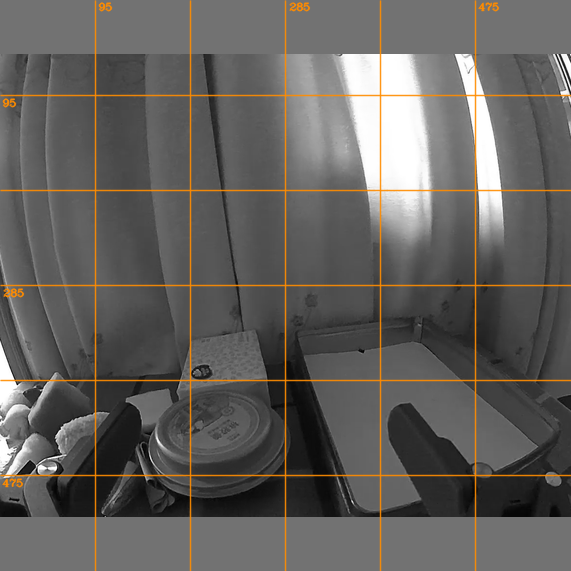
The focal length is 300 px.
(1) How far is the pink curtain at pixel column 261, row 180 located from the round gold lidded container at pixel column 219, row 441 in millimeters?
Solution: Best guess: 281 mm.
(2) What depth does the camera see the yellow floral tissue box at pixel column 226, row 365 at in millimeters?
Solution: I'd estimate 309 mm.
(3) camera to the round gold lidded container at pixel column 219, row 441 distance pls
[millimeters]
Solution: Roughly 192 mm.
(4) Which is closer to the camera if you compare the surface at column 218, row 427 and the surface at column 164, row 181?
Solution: That would be the surface at column 218, row 427.
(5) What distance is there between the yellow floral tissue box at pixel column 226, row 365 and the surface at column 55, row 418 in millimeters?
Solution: That's roughly 201 mm.
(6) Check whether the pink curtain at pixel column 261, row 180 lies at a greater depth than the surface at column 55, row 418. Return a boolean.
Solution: true
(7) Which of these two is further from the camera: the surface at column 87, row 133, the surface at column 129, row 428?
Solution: The surface at column 87, row 133 sits farther back.
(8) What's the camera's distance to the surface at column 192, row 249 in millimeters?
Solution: Maybe 342 mm.
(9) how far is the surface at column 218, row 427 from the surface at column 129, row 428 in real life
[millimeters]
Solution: Looks like 137 mm.
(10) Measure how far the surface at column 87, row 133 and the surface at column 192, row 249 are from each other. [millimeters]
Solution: The distance is about 207 mm.
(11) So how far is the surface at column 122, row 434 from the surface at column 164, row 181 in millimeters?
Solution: About 300 mm apart.
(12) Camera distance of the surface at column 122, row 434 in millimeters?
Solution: Approximately 79 mm.
